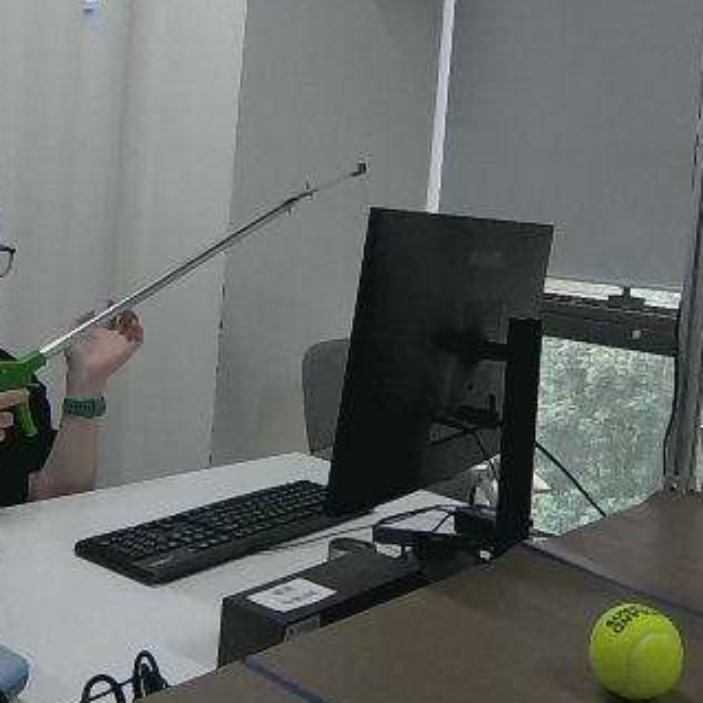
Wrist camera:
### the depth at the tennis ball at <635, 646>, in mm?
741

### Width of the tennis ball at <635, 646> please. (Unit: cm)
7

